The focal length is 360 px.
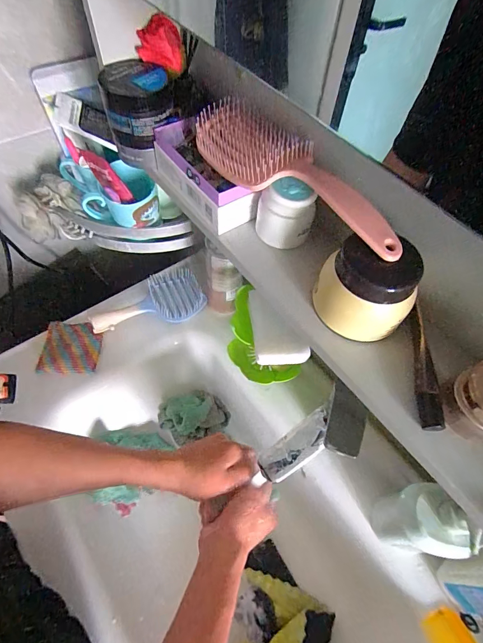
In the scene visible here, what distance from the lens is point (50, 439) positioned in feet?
1.225

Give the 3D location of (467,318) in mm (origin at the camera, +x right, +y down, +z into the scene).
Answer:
(181, -2, 286)

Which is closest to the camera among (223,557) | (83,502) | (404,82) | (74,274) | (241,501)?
(223,557)

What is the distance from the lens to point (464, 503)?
0.255 meters

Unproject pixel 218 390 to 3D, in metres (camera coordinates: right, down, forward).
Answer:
(-0.039, 0.121, 0.630)

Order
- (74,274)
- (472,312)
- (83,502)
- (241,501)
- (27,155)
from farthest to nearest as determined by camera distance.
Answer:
(74,274) → (27,155) → (83,502) → (241,501) → (472,312)

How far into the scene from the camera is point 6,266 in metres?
0.666

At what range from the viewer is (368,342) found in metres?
0.311

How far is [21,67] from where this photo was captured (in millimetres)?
479

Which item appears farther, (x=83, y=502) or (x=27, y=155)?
(x=27, y=155)

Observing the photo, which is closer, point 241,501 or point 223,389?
point 241,501

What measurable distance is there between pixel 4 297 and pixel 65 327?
0.711 feet

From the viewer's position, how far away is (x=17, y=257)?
65.9 centimetres

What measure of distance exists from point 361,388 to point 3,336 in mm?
716

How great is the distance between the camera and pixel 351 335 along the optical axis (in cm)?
30.8

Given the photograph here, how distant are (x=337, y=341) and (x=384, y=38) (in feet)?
2.811

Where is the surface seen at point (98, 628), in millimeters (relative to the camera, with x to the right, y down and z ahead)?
(-162, 347, 414)

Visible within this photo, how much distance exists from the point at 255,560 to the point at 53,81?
2.403 ft

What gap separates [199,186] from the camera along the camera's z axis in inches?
13.91

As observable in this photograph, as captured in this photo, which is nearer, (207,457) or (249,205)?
(249,205)

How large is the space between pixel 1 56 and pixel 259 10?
39.2 centimetres

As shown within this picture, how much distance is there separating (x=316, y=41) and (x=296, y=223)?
71.8 cm

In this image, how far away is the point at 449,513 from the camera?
1.167 ft
